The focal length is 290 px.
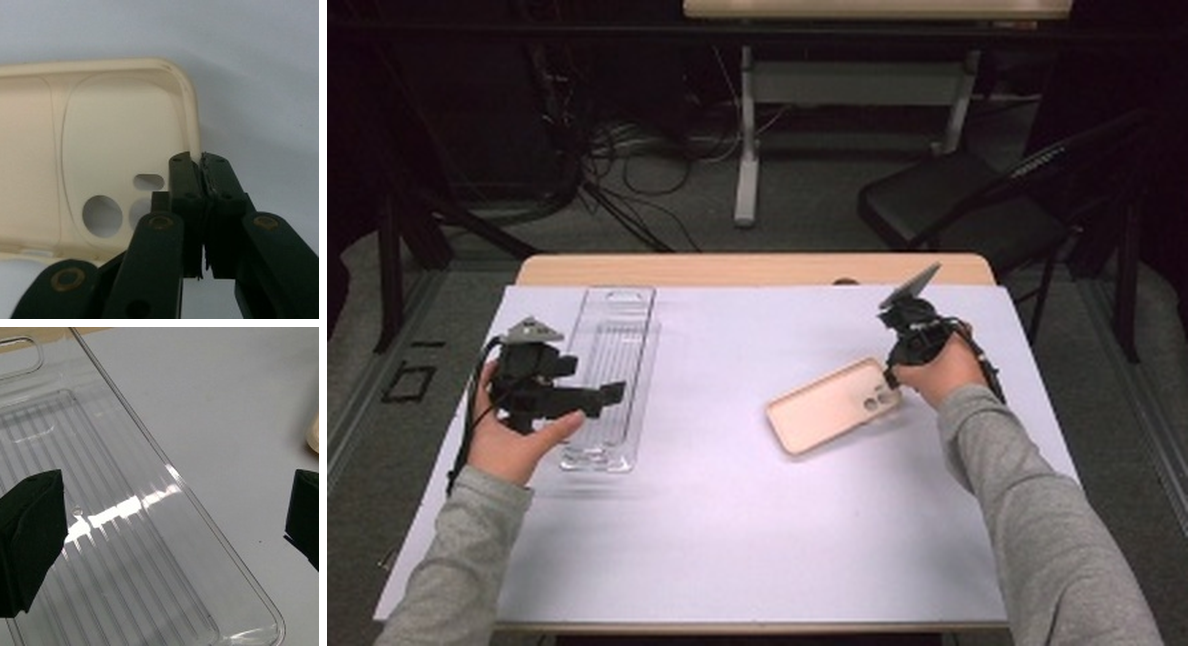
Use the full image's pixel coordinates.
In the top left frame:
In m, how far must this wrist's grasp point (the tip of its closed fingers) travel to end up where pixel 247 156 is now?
0.035

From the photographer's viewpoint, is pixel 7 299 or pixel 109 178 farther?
pixel 7 299

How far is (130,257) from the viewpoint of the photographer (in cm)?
6.0

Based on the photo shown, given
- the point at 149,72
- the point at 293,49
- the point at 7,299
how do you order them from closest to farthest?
the point at 149,72 → the point at 293,49 → the point at 7,299

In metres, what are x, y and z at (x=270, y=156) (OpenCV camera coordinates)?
(0.051, -0.002, 0.129)

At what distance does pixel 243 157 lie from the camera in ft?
0.429

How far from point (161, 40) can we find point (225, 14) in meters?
0.031

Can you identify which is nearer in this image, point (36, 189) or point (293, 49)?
point (36, 189)

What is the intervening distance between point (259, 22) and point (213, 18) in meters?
0.021

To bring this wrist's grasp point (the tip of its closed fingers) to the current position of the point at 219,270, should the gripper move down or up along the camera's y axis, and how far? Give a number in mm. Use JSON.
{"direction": "down", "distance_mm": 20}

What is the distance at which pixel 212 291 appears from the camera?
0.430ft

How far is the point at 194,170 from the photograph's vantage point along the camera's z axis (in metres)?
0.088

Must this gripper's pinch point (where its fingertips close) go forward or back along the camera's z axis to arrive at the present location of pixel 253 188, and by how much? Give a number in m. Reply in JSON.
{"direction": "forward", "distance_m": 0.019}

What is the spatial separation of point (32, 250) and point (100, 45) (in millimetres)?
95

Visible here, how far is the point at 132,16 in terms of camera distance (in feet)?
0.446

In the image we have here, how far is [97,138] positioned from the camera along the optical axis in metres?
0.101

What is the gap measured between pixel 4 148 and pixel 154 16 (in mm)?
88

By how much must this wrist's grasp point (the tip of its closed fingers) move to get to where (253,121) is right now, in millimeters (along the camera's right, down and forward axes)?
(30, -26, 18)

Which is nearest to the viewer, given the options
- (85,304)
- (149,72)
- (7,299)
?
(85,304)

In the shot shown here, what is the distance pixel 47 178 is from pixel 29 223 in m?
0.020

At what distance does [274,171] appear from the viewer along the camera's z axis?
0.424ft

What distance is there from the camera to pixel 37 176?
0.104 m

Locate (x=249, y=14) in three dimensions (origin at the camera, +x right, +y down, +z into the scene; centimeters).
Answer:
(4.1, -6.6, 12.9)

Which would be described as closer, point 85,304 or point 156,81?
point 85,304

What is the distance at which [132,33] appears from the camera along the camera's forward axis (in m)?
0.136

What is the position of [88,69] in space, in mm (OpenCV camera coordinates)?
(-23, -30, 96)
